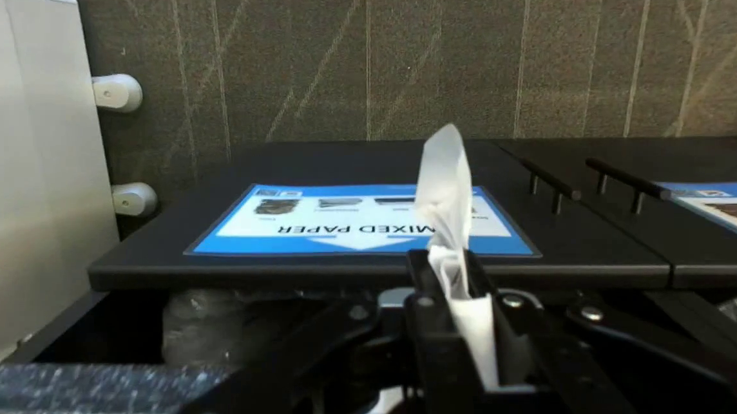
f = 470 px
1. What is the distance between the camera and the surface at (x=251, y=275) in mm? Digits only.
363
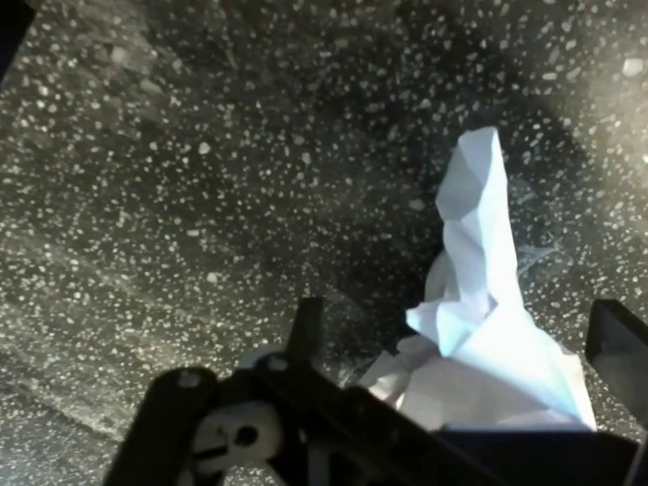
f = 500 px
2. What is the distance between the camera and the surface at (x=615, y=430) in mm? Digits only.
215
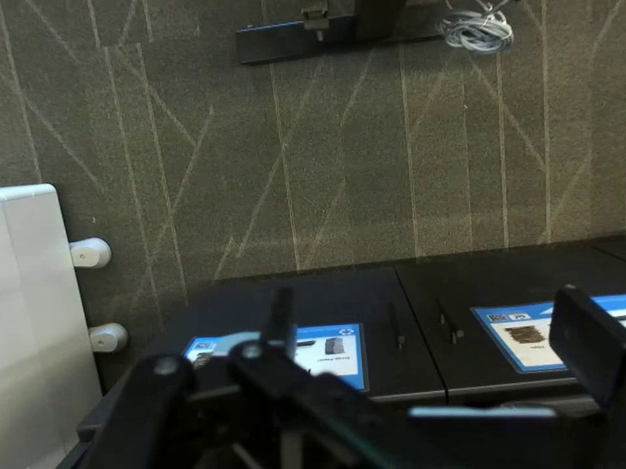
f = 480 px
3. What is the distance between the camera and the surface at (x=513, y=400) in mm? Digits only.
533
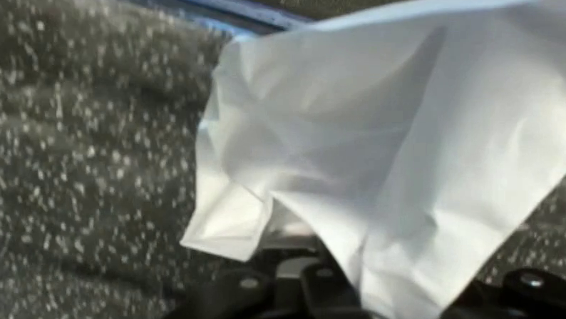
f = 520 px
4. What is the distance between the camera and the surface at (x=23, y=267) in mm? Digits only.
182
